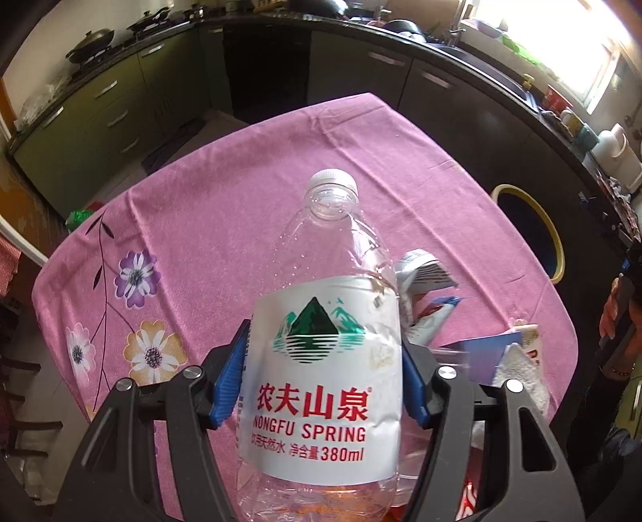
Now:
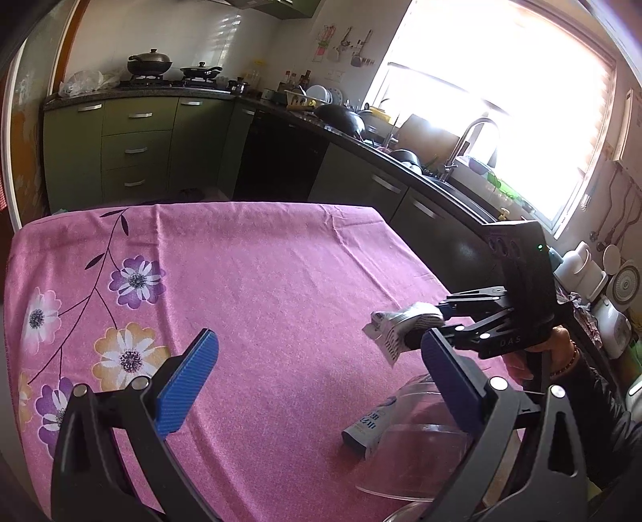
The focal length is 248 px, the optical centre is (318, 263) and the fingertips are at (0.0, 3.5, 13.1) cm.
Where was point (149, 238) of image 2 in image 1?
[132, 230]
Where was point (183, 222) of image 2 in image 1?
[156, 197]
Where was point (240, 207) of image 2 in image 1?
[209, 151]
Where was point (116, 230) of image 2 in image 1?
[102, 239]
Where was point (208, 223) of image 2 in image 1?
[181, 184]
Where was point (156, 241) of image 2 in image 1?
[139, 230]
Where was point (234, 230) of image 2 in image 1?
[209, 179]
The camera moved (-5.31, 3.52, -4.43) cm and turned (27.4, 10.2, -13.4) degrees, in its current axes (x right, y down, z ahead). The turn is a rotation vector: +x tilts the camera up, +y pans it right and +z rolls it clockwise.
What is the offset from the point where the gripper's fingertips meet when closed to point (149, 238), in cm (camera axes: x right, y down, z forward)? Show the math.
Same point in image 1: (132, 230)
Lens distortion: too large to triangulate
Estimated depth ≈ 22.9 cm
Right of the camera ≈ -19.0 cm
Down from the camera ≈ -2.8 cm
Offset = (right, down, depth) - fingertips = (-19.0, -2.8, 22.9) - (0.0, 3.5, 13.1) = (-19.0, -6.3, 9.8) cm
Between the fingers? no
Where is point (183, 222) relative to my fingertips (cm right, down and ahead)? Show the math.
Same point in image 1: (156, 197)
Lens distortion: too large to triangulate
Estimated depth ≈ 26.2 cm
Right of the camera ≈ -16.2 cm
Down from the camera ≈ -4.9 cm
Offset = (right, down, depth) - fingertips = (-16.2, -4.9, 26.2) - (0.0, 3.5, 13.1) = (-16.2, -8.4, 13.1) cm
Between the fingers? no
